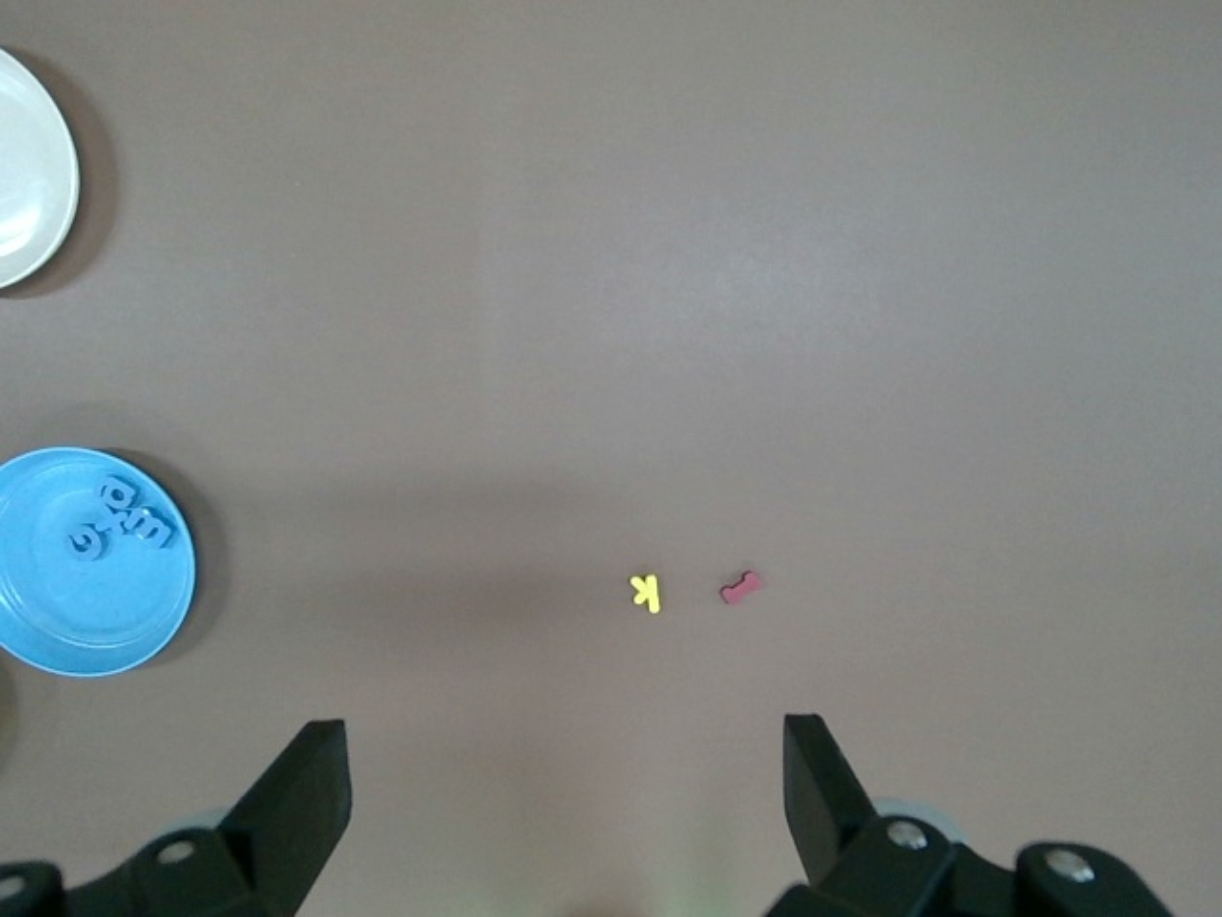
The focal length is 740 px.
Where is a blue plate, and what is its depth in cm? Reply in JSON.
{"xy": [96, 543], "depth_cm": 62.9}
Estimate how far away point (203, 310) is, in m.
0.615
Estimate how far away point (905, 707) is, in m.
0.657
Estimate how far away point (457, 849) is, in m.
0.677
